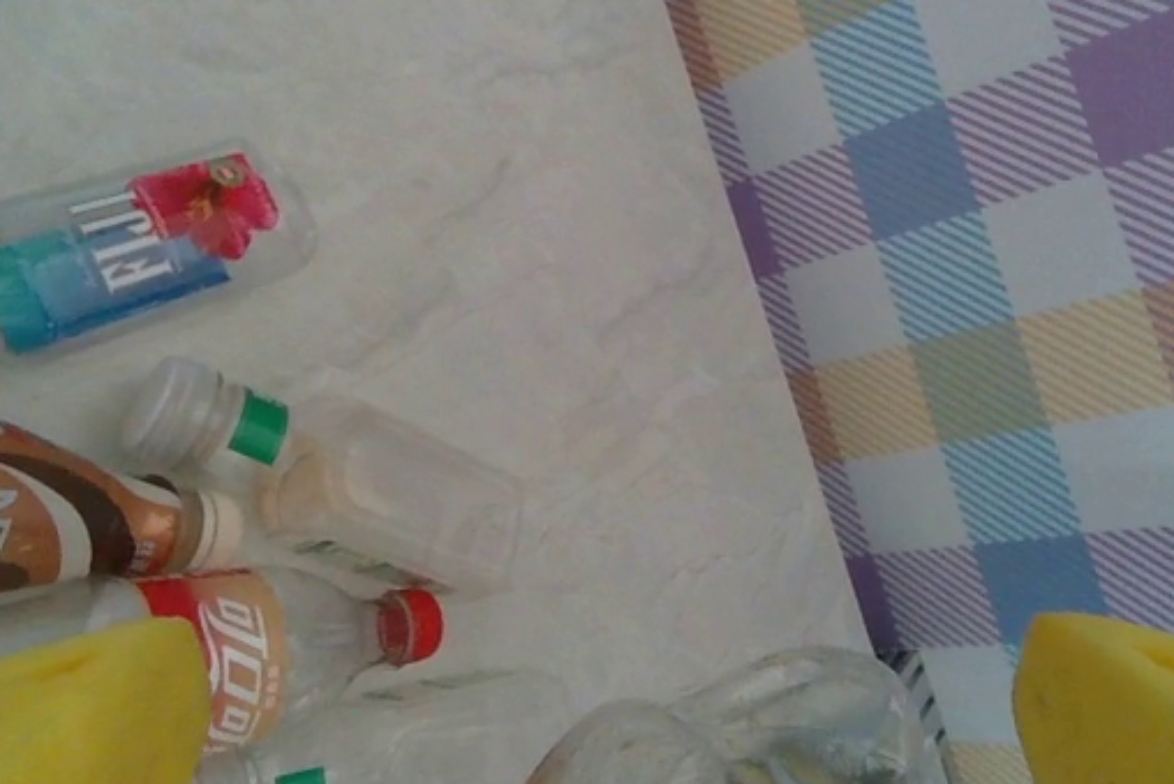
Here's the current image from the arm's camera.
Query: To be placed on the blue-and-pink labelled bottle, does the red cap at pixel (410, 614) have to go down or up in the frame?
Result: Up
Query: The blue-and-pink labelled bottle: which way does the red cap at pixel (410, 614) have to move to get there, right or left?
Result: Left
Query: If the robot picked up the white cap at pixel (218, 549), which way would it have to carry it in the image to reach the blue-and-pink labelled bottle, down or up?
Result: Up
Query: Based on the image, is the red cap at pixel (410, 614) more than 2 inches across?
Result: No
